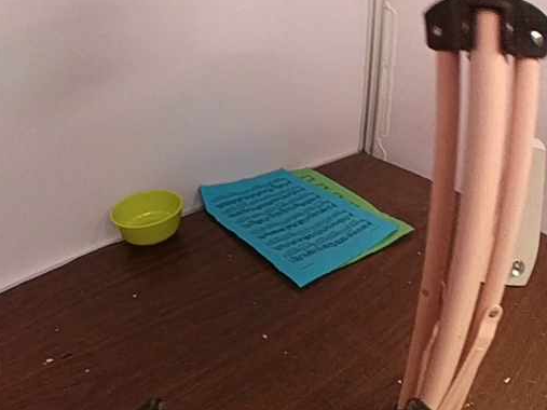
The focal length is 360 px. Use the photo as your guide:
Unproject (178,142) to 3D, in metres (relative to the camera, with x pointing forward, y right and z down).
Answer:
(0.587, -0.158, -0.104)

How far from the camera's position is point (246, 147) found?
67.9 cm

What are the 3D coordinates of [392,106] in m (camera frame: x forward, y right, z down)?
(0.821, 0.283, -0.240)

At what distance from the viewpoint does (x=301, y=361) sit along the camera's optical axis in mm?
346

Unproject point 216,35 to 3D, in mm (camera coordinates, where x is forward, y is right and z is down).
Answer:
(555, -95, -283)

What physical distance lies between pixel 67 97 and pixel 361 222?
0.485 m

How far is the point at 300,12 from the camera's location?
0.636 metres

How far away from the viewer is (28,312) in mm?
395

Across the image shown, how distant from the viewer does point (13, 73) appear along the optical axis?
0.382 meters

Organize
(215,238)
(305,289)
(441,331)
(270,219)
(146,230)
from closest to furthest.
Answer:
(441,331), (305,289), (146,230), (215,238), (270,219)

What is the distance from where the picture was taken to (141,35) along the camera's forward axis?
479mm

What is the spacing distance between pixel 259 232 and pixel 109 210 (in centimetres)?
24.5

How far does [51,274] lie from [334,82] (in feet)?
2.177

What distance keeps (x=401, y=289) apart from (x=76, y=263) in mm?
468

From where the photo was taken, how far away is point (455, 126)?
0.504 ft

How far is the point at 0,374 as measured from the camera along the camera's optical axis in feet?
0.998

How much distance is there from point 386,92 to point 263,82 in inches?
13.09

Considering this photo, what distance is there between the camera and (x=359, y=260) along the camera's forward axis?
491 millimetres

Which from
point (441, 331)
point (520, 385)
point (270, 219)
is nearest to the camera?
point (441, 331)

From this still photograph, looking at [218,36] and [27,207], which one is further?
[218,36]

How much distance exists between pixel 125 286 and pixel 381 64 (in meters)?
0.714

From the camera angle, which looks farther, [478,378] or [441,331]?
[478,378]

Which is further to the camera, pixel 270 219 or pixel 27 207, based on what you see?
pixel 270 219
